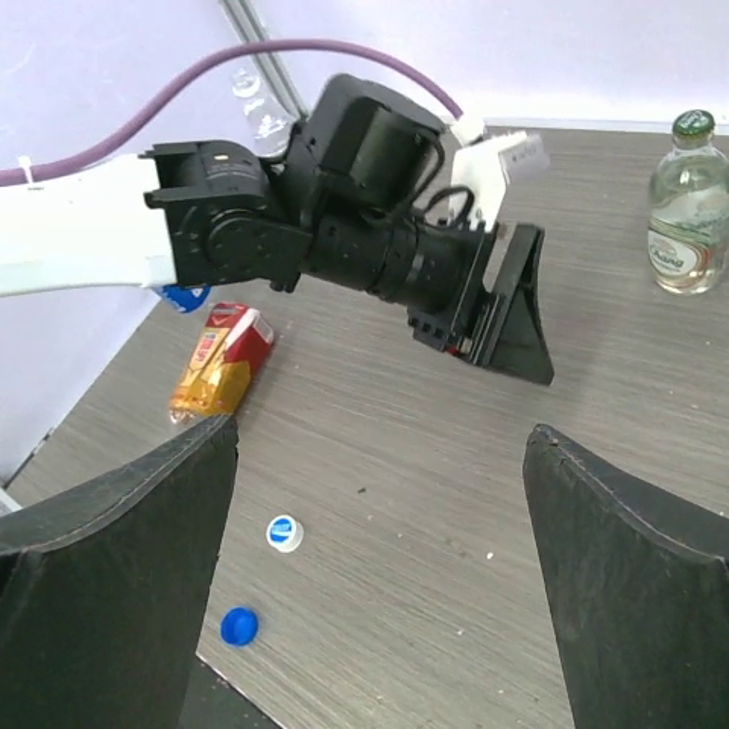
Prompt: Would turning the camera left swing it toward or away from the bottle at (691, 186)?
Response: away from

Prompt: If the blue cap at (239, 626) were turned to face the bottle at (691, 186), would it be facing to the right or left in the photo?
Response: right

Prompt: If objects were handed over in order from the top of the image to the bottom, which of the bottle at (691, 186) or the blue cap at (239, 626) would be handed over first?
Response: the bottle

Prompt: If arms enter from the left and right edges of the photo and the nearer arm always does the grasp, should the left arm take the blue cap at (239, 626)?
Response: yes

